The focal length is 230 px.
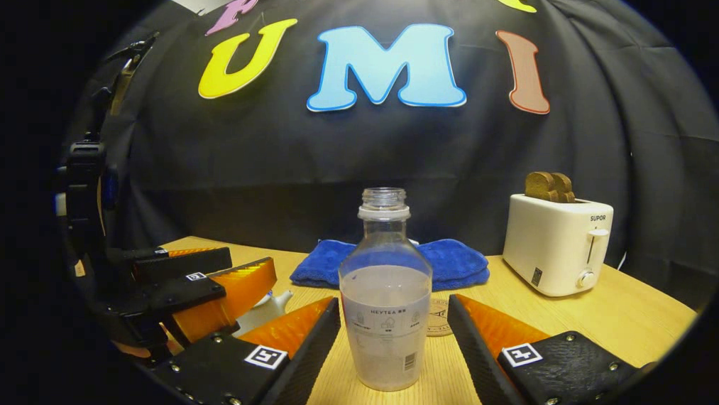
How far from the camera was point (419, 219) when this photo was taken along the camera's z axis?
44.7 cm

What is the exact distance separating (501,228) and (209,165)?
2.469ft

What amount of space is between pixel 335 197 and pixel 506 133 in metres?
0.409

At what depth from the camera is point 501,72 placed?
374mm

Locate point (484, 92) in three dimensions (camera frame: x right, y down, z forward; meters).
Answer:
(0.270, -0.287, 0.389)

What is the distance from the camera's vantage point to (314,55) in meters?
0.431

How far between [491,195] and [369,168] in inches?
10.54

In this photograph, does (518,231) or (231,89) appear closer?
(518,231)

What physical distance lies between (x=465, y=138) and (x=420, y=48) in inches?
10.84

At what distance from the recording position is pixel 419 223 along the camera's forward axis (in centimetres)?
44.8

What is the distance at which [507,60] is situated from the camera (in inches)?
14.36

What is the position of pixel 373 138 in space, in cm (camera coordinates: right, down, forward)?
(2.6, -14.5, 43.7)

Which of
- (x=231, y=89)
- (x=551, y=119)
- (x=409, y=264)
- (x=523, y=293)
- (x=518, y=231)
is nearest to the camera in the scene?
(x=409, y=264)

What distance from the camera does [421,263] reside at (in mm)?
116

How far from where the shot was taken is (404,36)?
1.301 ft

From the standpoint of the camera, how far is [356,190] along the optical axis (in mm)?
455

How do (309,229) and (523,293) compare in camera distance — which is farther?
(309,229)

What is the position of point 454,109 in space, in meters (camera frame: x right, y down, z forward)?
(0.194, -0.227, 0.406)

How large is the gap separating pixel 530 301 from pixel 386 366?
25.8 centimetres

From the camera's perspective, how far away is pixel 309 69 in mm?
436

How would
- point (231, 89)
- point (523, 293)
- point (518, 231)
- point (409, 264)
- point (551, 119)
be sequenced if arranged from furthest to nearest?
point (231, 89) → point (551, 119) → point (518, 231) → point (523, 293) → point (409, 264)

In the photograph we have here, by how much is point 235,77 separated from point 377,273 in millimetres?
657

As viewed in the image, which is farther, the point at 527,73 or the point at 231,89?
the point at 231,89
